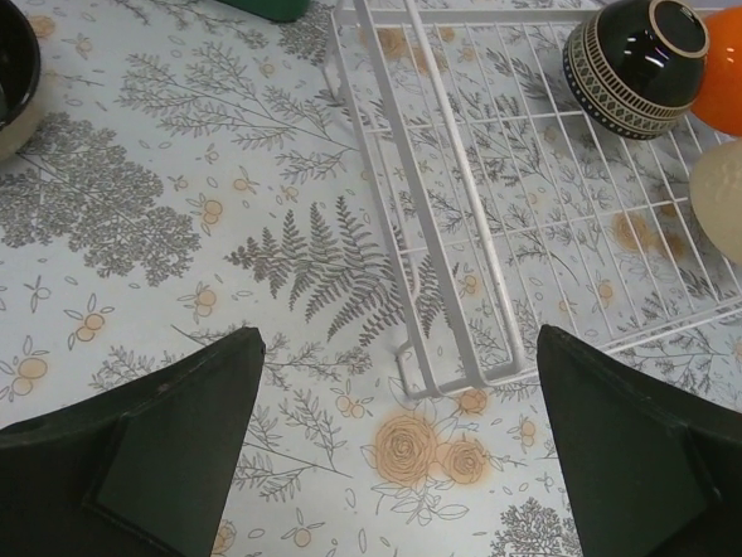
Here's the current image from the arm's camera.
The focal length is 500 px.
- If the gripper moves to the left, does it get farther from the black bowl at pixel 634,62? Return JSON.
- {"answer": true}
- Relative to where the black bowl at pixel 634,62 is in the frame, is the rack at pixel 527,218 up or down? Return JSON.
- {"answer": "down"}
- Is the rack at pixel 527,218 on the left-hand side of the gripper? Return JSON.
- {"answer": false}
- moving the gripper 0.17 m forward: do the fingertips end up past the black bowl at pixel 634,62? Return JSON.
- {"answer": false}
